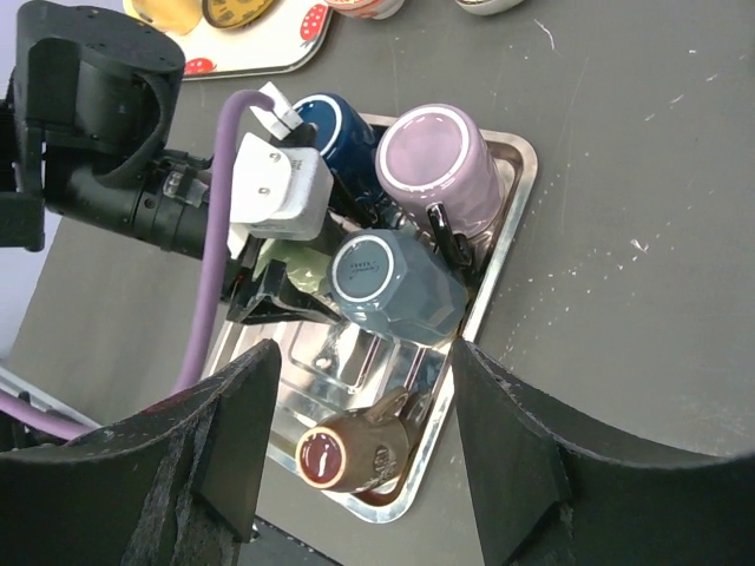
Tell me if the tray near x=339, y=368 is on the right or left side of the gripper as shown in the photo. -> left
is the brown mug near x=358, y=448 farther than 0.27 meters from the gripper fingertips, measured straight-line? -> No
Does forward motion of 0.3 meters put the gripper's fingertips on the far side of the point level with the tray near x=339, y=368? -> Yes
